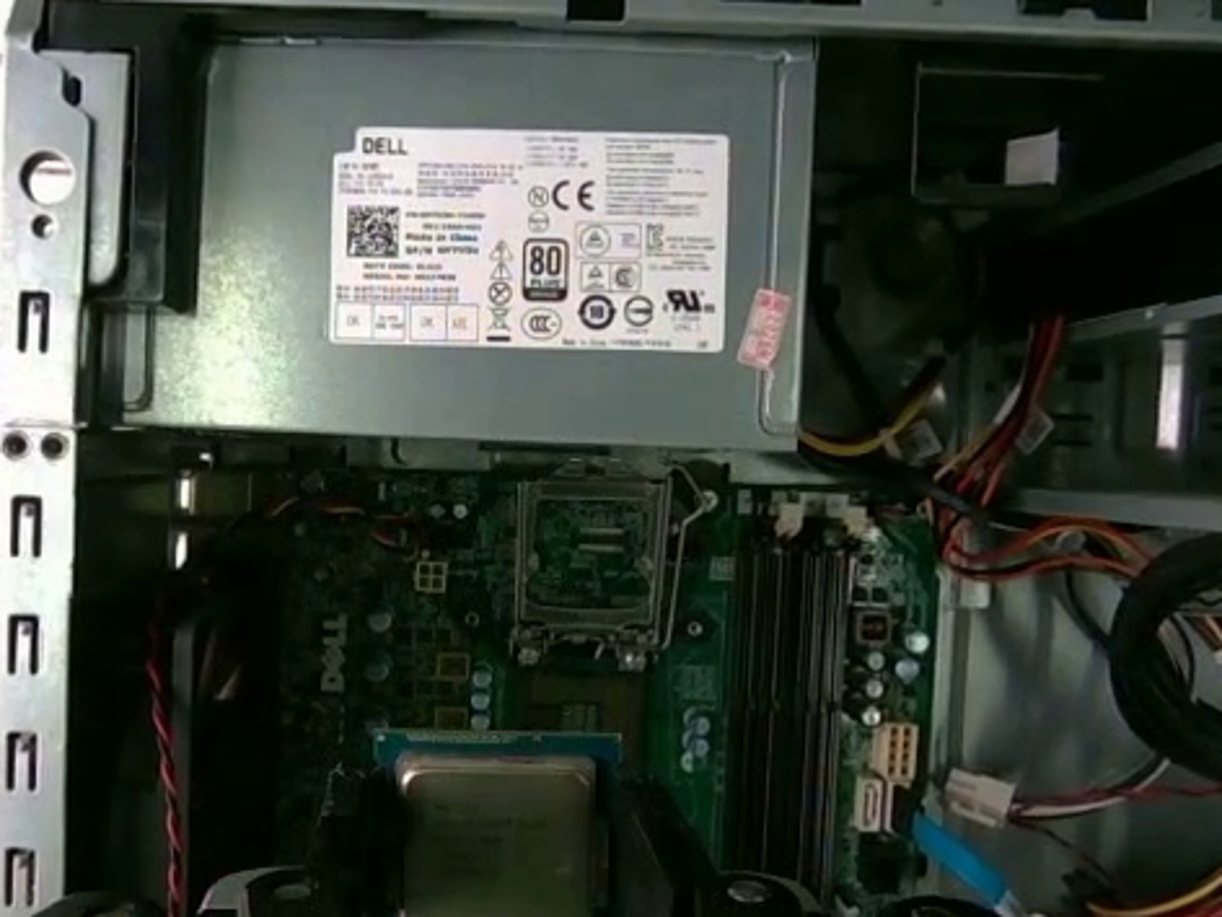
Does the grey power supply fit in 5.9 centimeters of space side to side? No.
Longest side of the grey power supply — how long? Approximately 11.8 centimeters.
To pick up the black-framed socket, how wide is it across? Approximately 4.9 centimeters.
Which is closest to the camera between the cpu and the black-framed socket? The cpu.
